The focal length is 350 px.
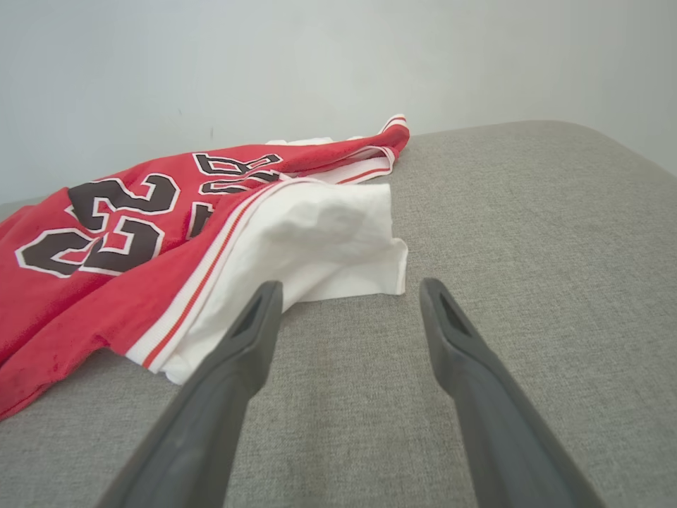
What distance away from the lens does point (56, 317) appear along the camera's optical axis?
18.2 cm

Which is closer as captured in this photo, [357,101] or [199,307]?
[199,307]

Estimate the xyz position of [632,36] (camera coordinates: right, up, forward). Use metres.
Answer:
(0.444, 0.331, 0.494)

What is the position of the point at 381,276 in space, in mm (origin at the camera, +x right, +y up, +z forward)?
(24, -12, 186)

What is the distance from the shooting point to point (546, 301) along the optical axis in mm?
175

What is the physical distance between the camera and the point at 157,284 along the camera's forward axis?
18.4cm

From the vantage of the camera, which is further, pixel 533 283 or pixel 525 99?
pixel 525 99

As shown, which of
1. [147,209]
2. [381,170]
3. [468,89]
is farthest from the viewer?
[468,89]

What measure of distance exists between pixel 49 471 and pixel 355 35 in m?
0.55

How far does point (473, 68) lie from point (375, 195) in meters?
0.48

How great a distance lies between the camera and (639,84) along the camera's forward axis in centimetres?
53.1

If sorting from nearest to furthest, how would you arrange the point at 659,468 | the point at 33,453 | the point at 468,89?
1. the point at 659,468
2. the point at 33,453
3. the point at 468,89

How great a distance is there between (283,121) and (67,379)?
46.3cm

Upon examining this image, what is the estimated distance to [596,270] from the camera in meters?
0.19

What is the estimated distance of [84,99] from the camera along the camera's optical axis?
529 mm

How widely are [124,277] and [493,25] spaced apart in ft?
1.83

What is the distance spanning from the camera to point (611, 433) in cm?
12.3

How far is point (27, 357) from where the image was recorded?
0.17 meters

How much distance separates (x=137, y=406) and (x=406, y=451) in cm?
12.9

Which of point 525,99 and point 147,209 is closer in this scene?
point 147,209

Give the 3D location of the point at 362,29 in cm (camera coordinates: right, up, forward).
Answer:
(3.4, 30.6, 49.0)

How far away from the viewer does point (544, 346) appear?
0.15m

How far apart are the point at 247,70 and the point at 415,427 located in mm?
528
